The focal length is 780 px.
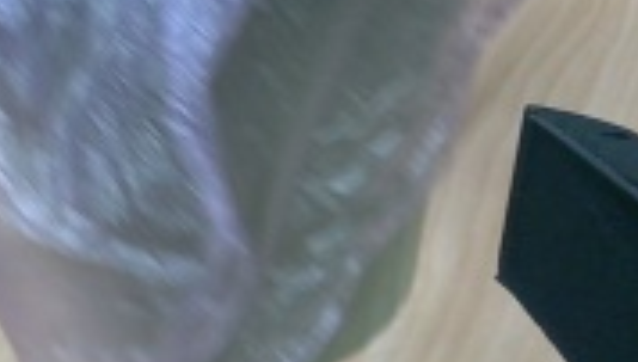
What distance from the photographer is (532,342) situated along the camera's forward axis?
1.087ft

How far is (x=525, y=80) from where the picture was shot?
0.469 metres

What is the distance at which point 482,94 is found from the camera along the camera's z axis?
1.506ft

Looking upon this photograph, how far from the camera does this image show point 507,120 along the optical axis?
0.441 m
